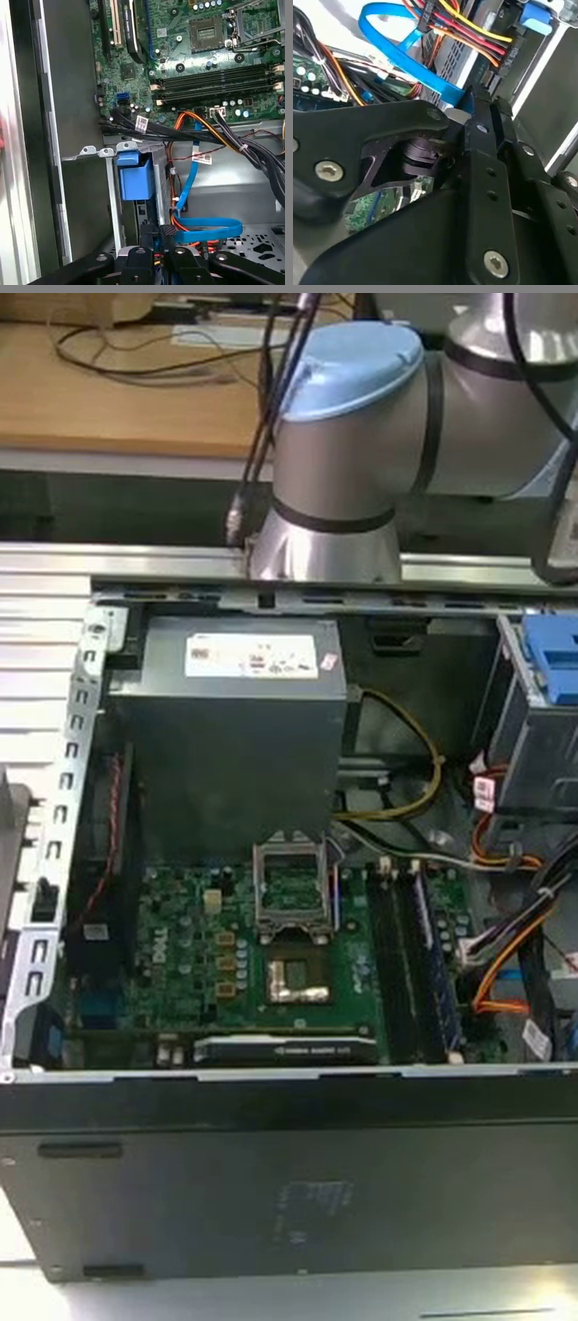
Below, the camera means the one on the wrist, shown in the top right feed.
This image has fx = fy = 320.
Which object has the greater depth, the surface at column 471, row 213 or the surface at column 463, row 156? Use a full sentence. Out of the surface at column 471, row 213 and the surface at column 463, row 156, the one further from the camera is the surface at column 463, row 156.
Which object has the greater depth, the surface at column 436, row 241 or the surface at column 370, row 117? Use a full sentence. Out of the surface at column 436, row 241 and the surface at column 370, row 117, the one further from the camera is the surface at column 370, row 117.
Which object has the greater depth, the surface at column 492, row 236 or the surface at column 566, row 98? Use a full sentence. Out of the surface at column 492, row 236 and the surface at column 566, row 98, the one further from the camera is the surface at column 566, row 98.
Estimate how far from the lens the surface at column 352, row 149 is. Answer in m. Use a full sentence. Looking through the camera, the surface at column 352, row 149 is about 0.080 meters away.
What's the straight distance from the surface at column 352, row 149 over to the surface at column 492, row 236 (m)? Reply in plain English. Straight-line distance, the surface at column 352, row 149 to the surface at column 492, row 236: 0.039 meters.
